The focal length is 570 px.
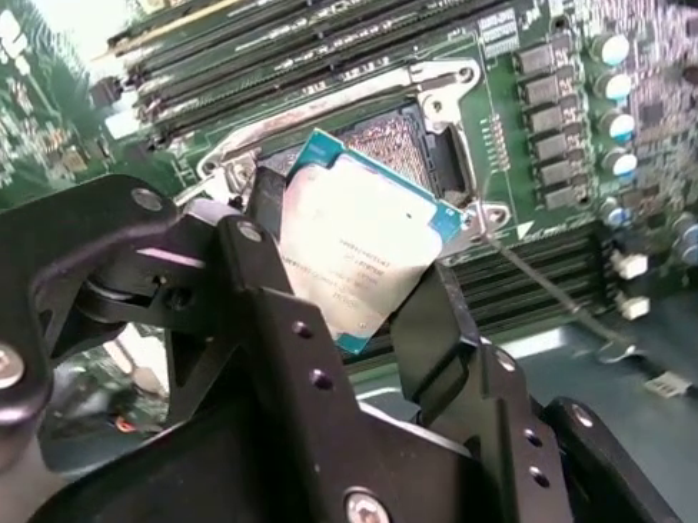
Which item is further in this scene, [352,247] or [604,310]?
[604,310]

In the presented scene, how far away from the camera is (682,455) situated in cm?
19.3

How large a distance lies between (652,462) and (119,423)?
0.21 meters

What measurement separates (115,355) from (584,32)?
0.733 ft

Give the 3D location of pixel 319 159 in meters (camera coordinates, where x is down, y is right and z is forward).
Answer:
(-0.026, -0.008, 0.144)

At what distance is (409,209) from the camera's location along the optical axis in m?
0.15

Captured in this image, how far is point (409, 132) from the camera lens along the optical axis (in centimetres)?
20.1

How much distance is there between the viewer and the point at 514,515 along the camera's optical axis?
0.08 meters

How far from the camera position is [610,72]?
19.6cm

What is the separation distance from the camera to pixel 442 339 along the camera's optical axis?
0.14m

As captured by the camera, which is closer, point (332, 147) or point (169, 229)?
point (169, 229)

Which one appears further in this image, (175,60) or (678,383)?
(678,383)

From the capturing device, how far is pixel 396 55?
19.0 centimetres

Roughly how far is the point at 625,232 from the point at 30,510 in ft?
0.70

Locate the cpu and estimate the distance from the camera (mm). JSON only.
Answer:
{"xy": [366, 255], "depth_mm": 153}

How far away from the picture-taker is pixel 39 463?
0.06 m

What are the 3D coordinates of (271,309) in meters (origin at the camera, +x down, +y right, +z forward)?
(0.008, -0.012, 0.090)

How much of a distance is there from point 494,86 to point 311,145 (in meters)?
0.09
